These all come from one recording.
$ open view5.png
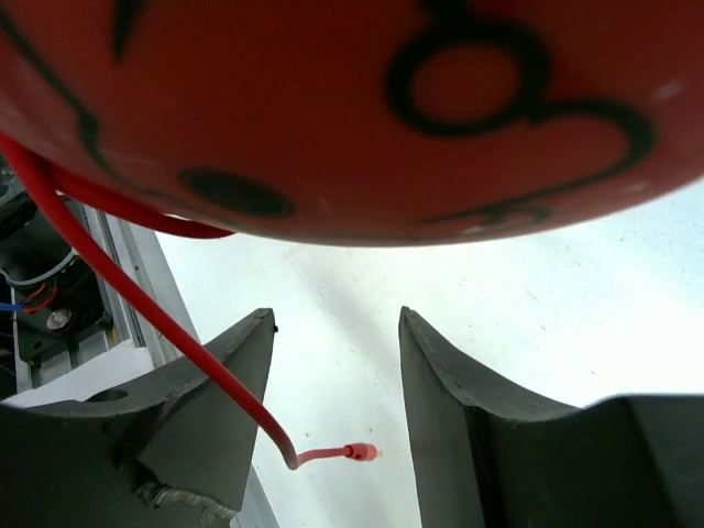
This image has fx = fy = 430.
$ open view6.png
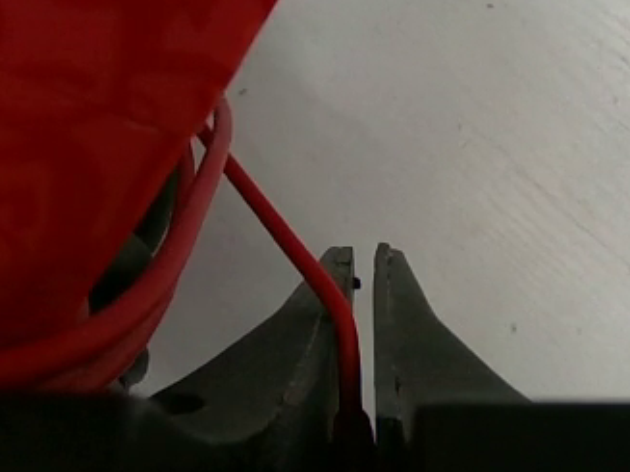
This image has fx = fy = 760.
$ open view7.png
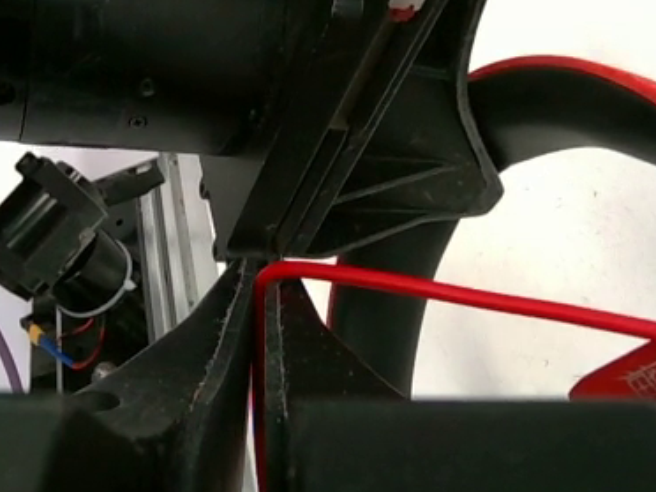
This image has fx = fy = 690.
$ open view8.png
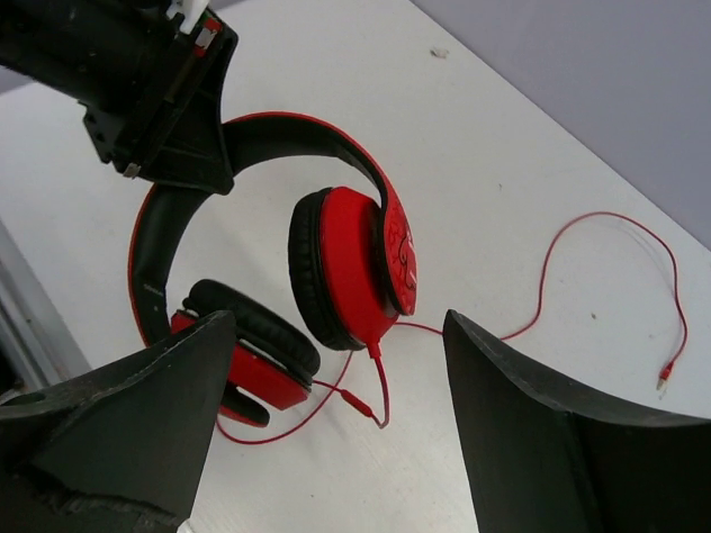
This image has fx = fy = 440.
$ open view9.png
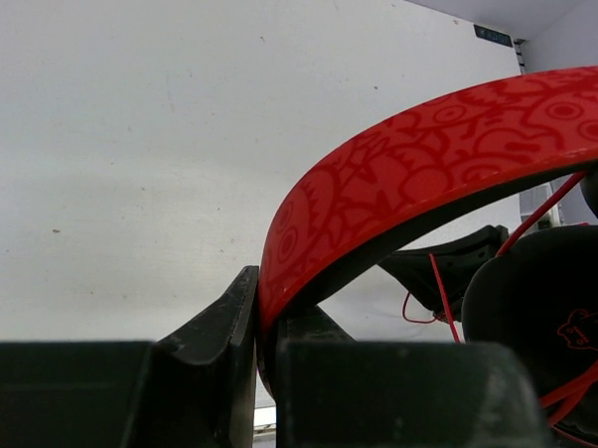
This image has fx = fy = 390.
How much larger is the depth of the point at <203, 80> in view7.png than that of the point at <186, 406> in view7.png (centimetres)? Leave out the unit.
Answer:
5.7
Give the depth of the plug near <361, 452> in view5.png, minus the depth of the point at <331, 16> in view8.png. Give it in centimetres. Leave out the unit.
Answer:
-47.6
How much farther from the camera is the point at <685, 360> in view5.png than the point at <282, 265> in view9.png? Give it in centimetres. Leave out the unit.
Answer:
15.5
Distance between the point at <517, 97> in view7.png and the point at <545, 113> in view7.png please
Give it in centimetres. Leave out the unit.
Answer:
0.8
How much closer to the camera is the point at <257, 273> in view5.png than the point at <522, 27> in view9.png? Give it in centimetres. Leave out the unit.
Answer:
52.8
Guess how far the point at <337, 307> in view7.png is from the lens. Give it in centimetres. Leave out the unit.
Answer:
22.4
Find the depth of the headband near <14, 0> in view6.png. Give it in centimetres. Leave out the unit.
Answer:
5.3
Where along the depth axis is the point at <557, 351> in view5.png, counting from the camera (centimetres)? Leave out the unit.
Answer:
26.6
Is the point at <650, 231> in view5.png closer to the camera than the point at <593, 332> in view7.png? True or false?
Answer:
True.
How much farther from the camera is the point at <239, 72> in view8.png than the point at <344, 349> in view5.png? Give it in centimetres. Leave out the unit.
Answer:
35.3
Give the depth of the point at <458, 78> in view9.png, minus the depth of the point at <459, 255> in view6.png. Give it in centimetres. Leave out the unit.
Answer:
57.4
